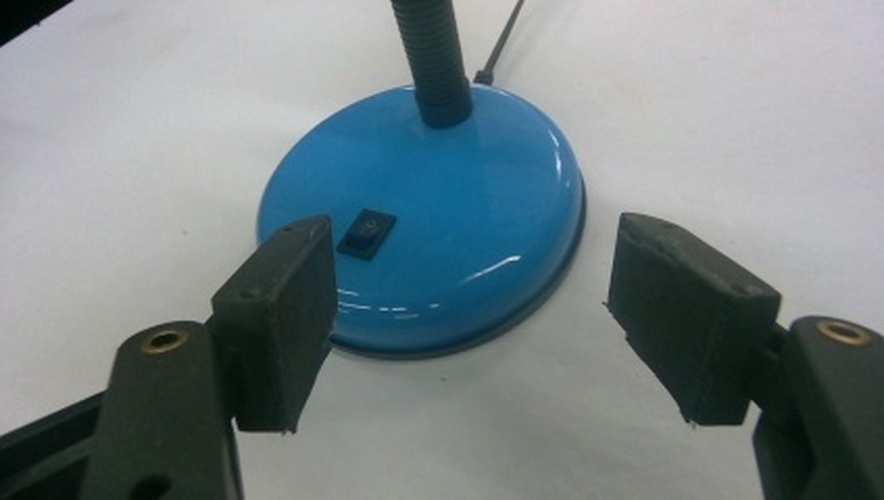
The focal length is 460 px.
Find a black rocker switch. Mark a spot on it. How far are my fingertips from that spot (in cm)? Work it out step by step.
Where the fingertips would meet: at (477, 276), depth ≈ 11.2 cm
Black rocker switch: at (372, 223), depth ≈ 17.2 cm
Ahead = object depth - fingertip depth = 17.2 - 11.2 = 6.0 cm
Right of the fingertips ≈ -3.5 cm
Down from the fingertips ≈ -1.6 cm
Distance = sqrt(ahead^2 + right^2 + down^2) = sqrt(6.0^2 + (-3.5)^2 + (-1.6)^2) = 7.1 cm
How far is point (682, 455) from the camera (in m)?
0.13
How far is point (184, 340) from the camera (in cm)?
6.7
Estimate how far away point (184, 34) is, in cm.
36.9
